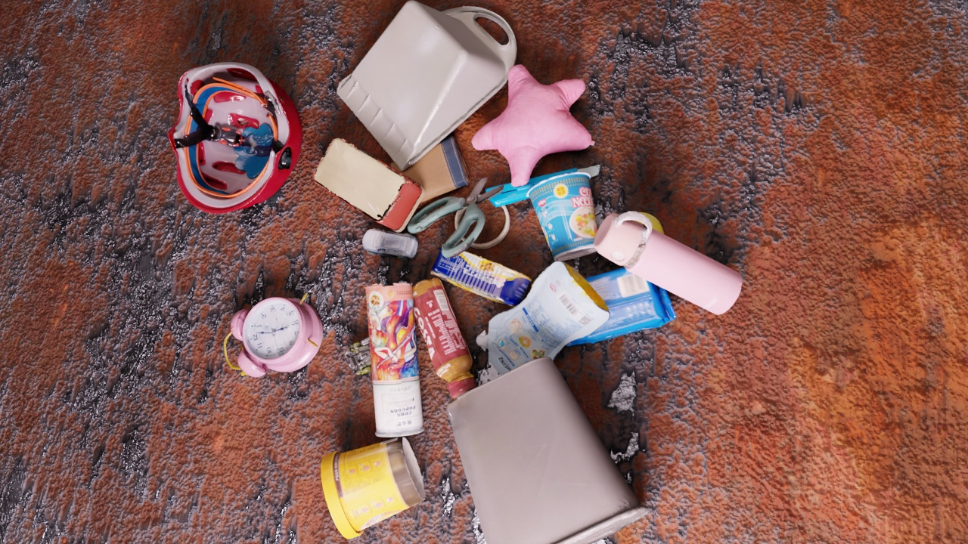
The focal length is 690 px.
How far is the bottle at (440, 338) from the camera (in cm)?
101.8
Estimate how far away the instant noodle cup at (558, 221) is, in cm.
101.0
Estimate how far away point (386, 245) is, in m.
1.07
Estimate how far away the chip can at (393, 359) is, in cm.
99.7
